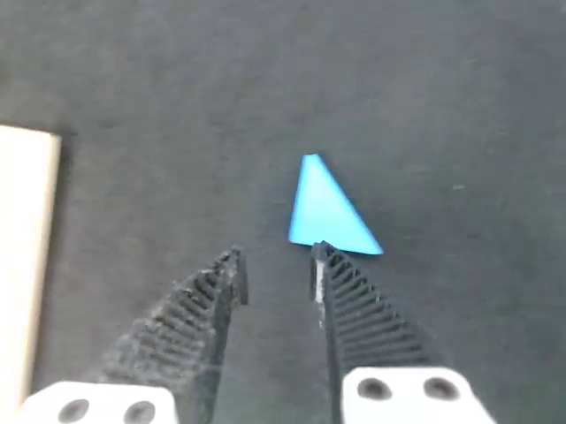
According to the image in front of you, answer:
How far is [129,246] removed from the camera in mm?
159

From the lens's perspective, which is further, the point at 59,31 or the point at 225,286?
the point at 59,31

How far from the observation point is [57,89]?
0.154 m

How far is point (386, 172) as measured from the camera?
0.538 feet

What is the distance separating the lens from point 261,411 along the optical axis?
6.52 inches

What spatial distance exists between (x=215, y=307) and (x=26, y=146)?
0.339 feet

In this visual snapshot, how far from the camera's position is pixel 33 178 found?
150mm

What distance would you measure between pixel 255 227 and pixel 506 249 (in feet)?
0.346

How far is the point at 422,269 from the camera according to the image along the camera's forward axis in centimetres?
16.7

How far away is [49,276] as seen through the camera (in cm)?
15.7

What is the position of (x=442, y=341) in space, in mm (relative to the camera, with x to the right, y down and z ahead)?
(69, 57, 169)

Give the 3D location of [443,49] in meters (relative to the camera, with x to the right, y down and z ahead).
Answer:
(0.067, -0.063, 0.163)

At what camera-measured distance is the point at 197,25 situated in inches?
6.16

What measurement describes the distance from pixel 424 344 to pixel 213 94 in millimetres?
117

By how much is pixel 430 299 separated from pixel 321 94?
96 mm

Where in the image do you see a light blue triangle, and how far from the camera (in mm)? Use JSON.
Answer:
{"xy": [326, 213], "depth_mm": 157}

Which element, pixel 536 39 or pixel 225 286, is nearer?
pixel 225 286

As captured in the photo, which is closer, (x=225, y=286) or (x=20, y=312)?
(x=225, y=286)
